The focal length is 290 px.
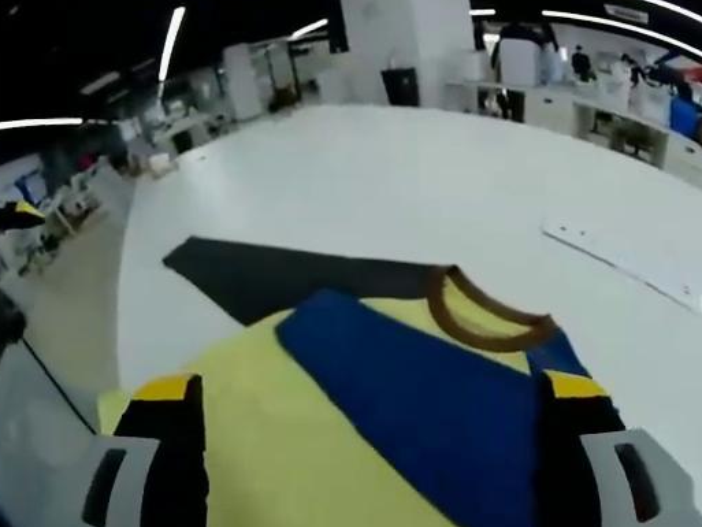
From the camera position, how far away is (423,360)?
23.6cm

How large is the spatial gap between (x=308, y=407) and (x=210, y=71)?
21.950ft

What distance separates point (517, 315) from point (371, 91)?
3153mm

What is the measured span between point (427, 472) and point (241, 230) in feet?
1.519

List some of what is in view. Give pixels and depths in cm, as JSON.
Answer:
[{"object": "big white pillar", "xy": [401, 10], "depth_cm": 188.2}]

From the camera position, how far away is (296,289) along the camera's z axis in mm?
346

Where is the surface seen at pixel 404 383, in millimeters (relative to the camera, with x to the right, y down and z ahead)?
(43, 100, 223)

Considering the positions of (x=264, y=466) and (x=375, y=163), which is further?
(x=375, y=163)

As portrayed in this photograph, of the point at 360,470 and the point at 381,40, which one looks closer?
the point at 360,470

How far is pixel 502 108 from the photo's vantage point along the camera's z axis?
10.696 ft

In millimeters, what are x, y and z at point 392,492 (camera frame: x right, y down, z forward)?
(26, 162, 157)

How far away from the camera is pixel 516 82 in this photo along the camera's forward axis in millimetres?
1662

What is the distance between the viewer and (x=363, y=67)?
8.635ft

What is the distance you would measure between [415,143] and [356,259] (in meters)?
0.496

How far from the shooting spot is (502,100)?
124.79 inches

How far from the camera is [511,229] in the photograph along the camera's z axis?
1.186 ft

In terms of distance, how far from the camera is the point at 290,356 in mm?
265

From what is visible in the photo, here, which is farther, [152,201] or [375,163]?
[152,201]
